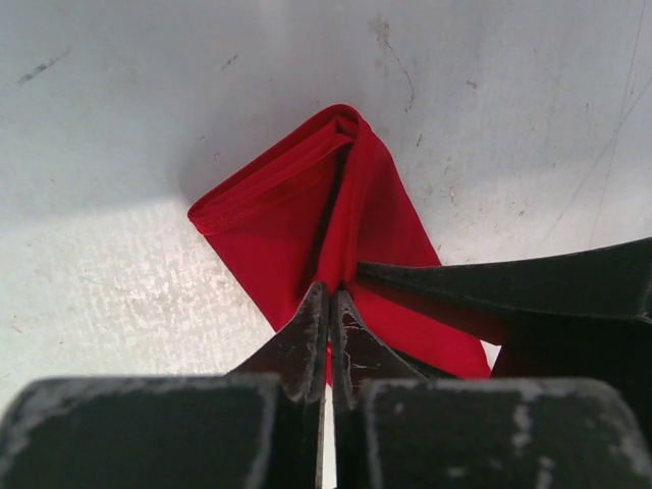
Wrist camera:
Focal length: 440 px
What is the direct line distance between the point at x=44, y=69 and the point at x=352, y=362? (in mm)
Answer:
around 131 millimeters
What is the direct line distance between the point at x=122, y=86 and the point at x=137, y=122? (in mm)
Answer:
around 12 millimeters
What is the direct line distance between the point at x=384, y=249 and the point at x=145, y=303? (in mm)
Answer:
around 103 millimeters
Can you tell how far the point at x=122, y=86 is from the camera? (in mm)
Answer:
around 147 millimeters
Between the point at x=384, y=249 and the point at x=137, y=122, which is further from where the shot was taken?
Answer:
the point at x=384, y=249
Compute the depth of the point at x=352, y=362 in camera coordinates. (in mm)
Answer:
around 83 millimeters
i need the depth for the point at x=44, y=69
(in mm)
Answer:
around 136 millimeters
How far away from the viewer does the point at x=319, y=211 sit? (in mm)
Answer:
around 181 millimeters
